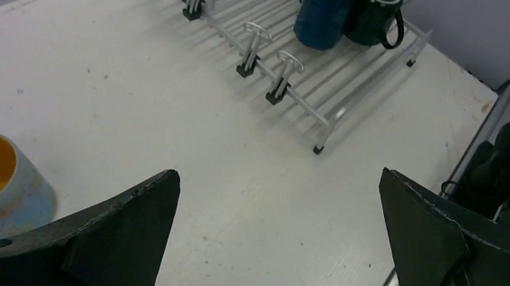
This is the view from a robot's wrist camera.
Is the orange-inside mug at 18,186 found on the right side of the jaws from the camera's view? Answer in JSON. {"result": false}
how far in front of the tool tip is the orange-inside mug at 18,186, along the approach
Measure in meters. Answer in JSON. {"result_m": 0.104}
